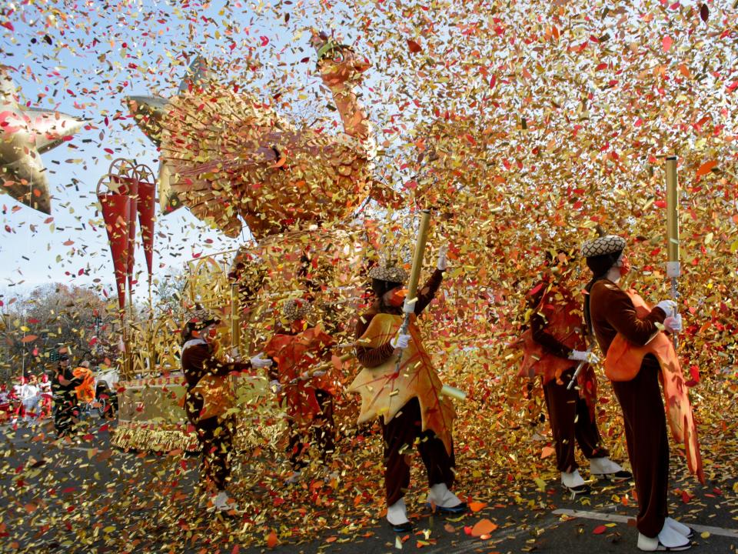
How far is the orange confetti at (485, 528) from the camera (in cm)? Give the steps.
Edges: (471, 528), (496, 528)
Actual size ≈ 17.3 cm
Size in the image = 496 - 471 = 25 px
Focal length ≈ 590 px
Distance from the camera = focal length × actual size / size in the image = 590 × 17.3 / 25 = 408.3 cm
